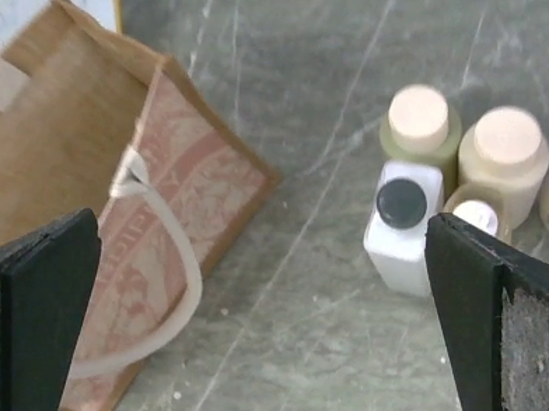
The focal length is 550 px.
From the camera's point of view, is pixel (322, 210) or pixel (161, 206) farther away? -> Probably pixel (322, 210).
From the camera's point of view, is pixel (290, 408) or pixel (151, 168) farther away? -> Probably pixel (290, 408).
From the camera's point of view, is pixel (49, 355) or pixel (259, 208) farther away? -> Probably pixel (259, 208).
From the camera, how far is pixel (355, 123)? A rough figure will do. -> Roughly 0.62 m.
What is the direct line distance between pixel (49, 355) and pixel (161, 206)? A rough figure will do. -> Straight line: 0.31 m.
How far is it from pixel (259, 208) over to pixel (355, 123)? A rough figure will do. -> roughly 0.14 m
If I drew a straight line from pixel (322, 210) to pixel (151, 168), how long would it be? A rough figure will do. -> My estimate is 0.21 m.
